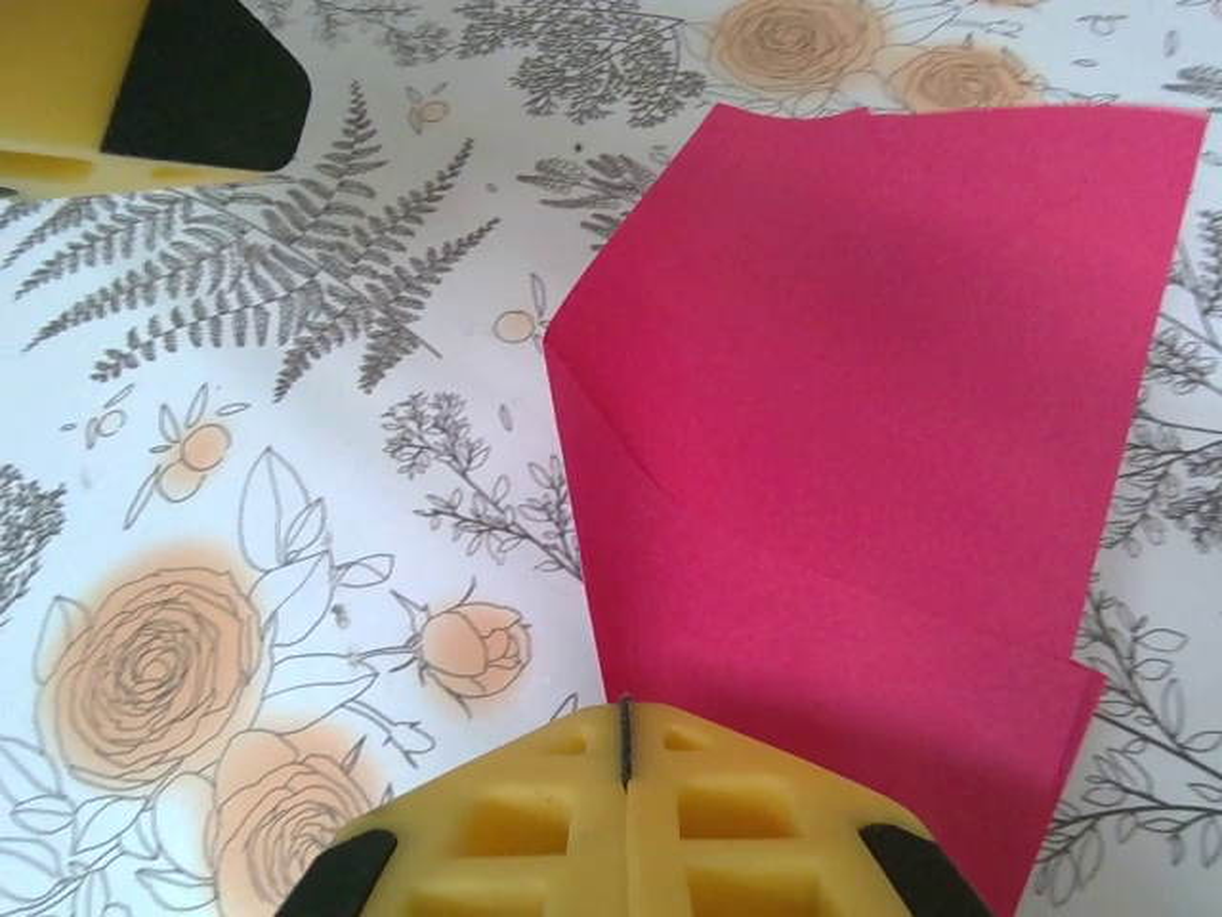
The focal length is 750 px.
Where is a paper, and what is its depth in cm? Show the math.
Location: (842, 478)
Edges: (558, 413), (1105, 515)
Apparent span = √((1105 − 558)² + (515 − 413)²) = 556 px
Actual span ≈ 9.4 cm
Depth = focal length × actual span / apparent span = 750 × 9.4 / 556 = 12.7 cm
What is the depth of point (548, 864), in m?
0.058
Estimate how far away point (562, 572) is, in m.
0.128
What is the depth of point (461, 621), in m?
0.127
